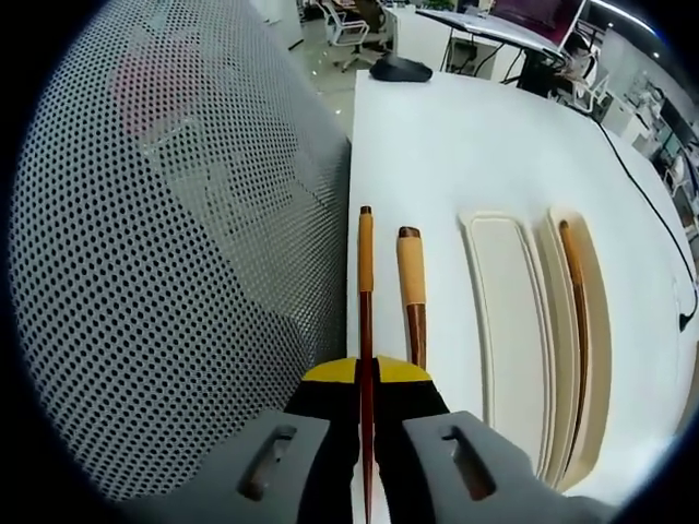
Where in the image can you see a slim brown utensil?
[581, 317]

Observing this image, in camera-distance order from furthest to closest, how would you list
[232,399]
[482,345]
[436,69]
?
[436,69], [482,345], [232,399]

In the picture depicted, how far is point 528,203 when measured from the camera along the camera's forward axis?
17.1 centimetres

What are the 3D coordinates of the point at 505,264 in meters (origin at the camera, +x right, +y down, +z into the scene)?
(0.107, 0.006, 0.148)

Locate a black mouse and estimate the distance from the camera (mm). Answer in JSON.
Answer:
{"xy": [399, 69], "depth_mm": 269}

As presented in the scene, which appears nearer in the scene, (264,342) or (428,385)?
(428,385)

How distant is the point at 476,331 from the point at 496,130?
0.244 metres

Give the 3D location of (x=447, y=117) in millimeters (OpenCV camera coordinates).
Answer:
(105, -170, 232)

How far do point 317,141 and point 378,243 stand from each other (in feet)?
0.322

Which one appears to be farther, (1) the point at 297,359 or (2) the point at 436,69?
(2) the point at 436,69

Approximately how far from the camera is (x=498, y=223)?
163 mm

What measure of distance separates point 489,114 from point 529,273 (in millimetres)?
237

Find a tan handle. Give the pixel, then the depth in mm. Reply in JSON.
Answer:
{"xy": [411, 273], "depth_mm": 145}

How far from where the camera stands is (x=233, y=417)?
7.3 cm

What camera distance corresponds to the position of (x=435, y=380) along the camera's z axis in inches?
4.74

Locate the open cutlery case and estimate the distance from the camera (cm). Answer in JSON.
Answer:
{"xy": [508, 328], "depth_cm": 12.8}

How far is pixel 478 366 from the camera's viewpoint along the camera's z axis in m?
0.121

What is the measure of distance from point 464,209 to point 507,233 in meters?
0.041

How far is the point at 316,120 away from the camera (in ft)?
0.563

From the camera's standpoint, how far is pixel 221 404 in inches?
2.77

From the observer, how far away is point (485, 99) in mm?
260
